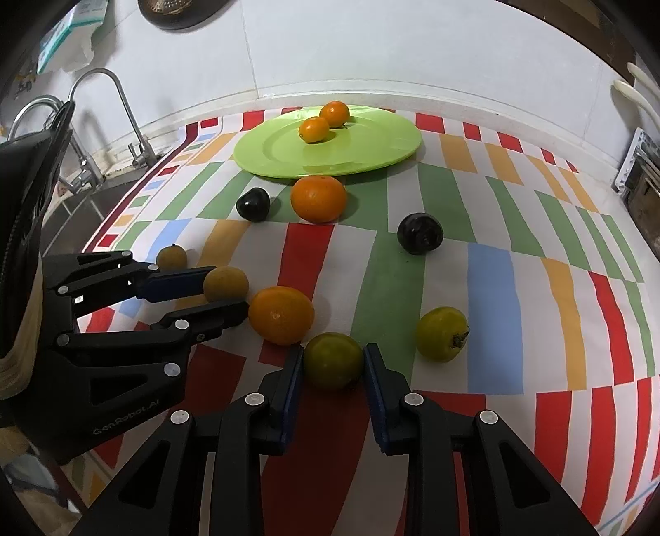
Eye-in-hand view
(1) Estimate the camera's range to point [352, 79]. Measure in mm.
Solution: Estimated at 295 mm.
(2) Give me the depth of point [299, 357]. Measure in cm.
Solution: Depth: 10.6 cm.
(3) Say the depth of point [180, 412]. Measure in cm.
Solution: I'd estimate 6.4 cm.
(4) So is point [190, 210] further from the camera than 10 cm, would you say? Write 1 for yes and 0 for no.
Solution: 1
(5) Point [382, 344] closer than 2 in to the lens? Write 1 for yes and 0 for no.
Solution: 0
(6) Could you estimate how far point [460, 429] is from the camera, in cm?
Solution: Roughly 6.3 cm from the viewpoint.
